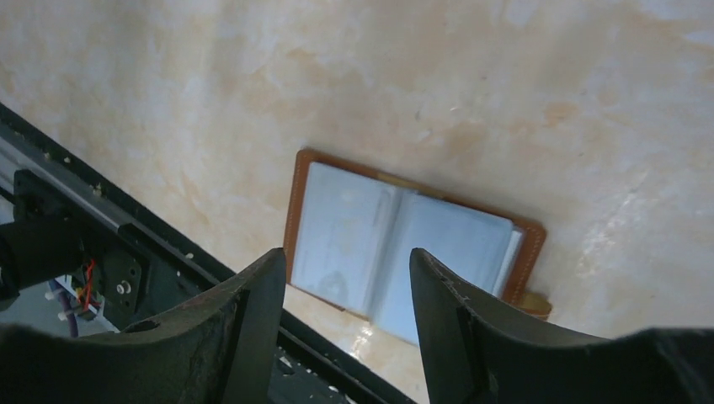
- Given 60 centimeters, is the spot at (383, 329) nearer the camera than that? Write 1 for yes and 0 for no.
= 1
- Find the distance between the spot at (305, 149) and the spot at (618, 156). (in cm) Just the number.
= 17.9
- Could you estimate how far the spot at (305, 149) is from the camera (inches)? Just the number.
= 9.7
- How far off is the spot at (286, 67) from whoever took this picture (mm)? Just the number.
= 239
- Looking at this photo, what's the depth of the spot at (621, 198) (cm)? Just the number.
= 18.1
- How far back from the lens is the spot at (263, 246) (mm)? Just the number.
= 282
